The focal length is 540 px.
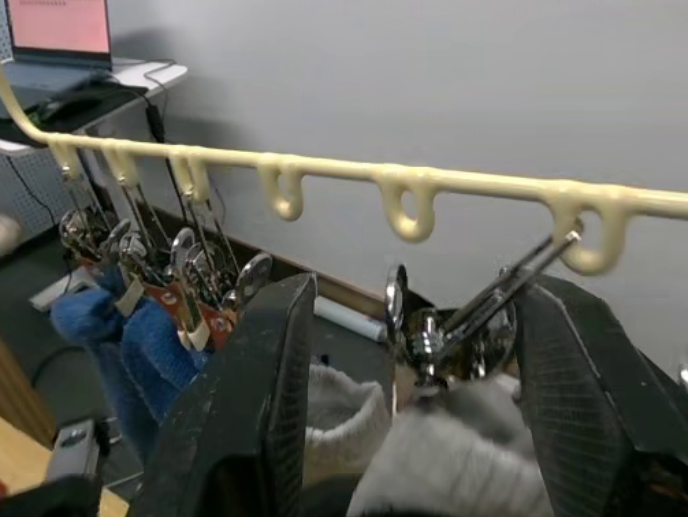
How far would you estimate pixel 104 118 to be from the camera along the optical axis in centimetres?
90.0

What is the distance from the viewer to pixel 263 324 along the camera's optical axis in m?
0.079

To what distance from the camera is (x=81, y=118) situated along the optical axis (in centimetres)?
89.3

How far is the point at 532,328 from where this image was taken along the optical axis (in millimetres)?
92

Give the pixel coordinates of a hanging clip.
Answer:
(472,307)

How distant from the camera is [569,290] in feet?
0.278

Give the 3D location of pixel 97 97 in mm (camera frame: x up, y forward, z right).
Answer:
(282, 928, -431)

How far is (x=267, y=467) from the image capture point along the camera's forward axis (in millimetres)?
62

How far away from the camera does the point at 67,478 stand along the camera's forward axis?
0.125 meters

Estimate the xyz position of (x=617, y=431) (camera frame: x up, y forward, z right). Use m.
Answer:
(-0.020, 0.061, 0.032)

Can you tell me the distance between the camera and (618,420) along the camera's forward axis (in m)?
0.062

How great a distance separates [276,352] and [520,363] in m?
0.051
